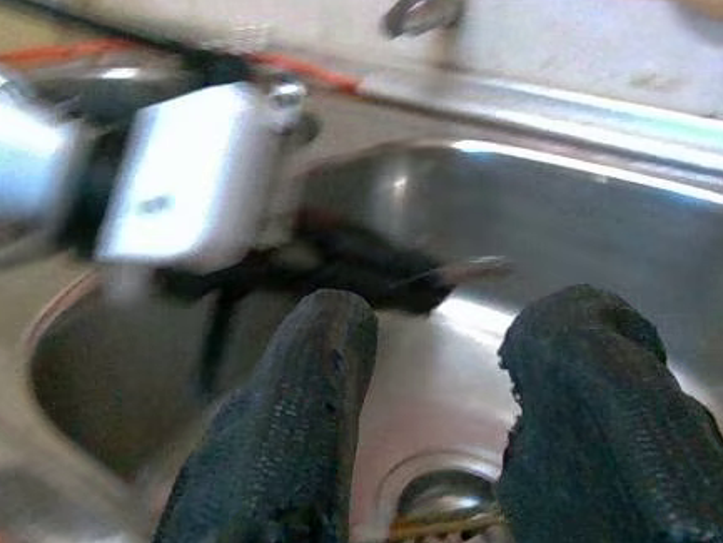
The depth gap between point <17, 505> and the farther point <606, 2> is 28 cm.
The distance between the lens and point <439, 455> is 46 cm.
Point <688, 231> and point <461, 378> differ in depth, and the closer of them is point <688, 231>.
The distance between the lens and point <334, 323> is 9 cm.
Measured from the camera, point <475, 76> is 58 cm away.
